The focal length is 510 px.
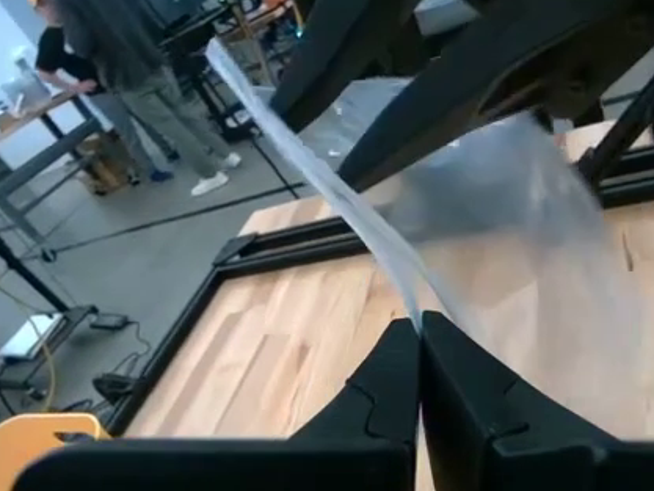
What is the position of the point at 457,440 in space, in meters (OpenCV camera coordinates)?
(0.019, 0.028, 0.070)

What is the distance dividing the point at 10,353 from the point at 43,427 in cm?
265.7

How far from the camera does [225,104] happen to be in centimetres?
425.3

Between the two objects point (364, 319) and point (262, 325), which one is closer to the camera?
point (364, 319)

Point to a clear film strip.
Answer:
[336,192]

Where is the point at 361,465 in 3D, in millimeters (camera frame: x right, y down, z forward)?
(2, 15, 33)

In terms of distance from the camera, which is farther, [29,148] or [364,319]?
[29,148]

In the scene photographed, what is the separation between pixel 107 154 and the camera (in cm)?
459.5

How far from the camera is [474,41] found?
97mm

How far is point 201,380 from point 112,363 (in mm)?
2127

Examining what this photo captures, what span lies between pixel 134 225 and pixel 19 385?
1.63m

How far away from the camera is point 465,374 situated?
0.245ft

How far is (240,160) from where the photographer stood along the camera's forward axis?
13.286 feet

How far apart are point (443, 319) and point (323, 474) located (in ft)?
0.24

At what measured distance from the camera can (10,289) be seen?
323.8 centimetres

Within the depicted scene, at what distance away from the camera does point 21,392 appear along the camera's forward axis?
8.788 ft

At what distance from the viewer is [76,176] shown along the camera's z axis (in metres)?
4.79

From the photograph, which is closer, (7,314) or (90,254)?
(7,314)
